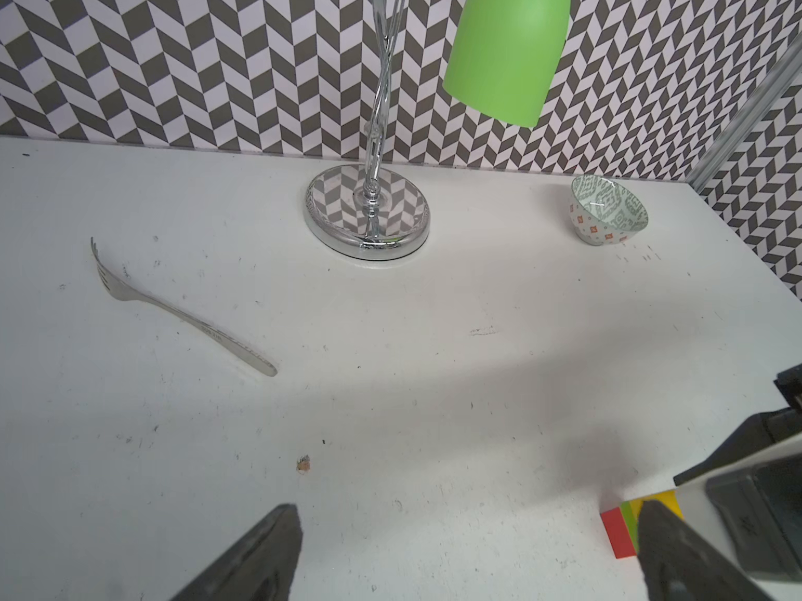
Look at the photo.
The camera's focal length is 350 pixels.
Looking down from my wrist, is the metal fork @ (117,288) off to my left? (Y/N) Y
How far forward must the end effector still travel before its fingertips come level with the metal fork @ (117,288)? 20.1 cm
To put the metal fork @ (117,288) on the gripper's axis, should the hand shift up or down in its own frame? down
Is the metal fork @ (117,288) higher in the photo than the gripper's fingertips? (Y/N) Y
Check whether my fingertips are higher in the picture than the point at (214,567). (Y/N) Y
